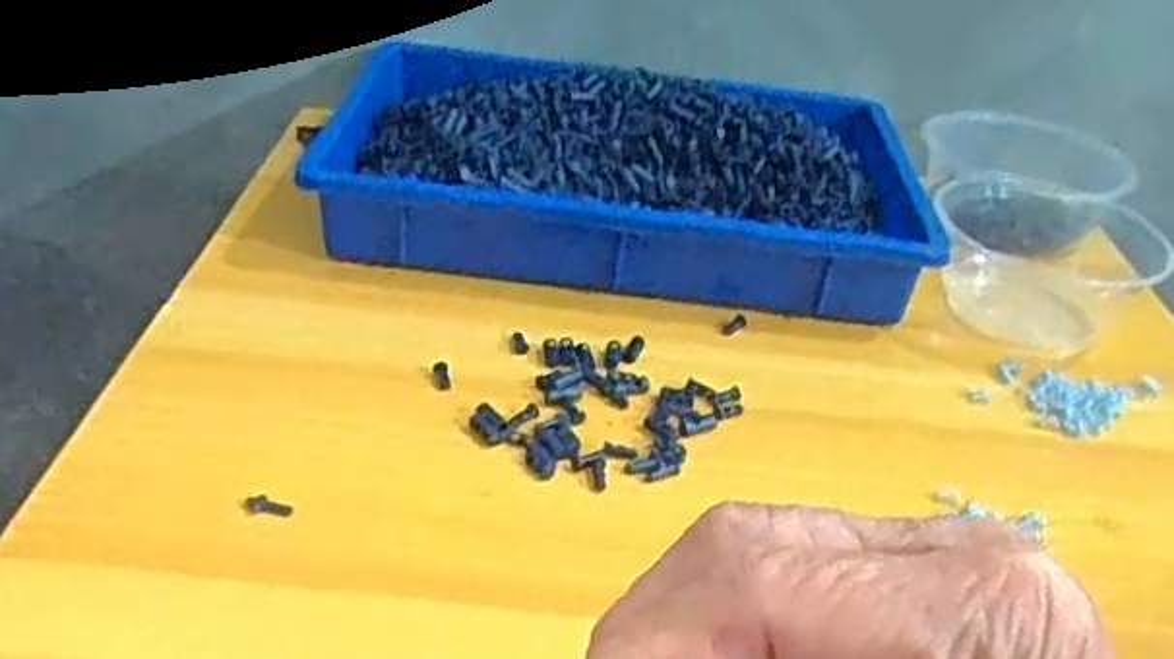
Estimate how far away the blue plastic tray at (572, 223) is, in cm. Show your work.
Edges: (299, 157), (947, 236)
Real span ~ 42.4 cm
Span in the image = sqrt((947 - 299)**2 + (236 - 157)**2) = 653 px
Focal length ~ 1110 px
Depth = focal length * real span / span in the image = 1110 * 42.4 / 653 = 72.1 cm
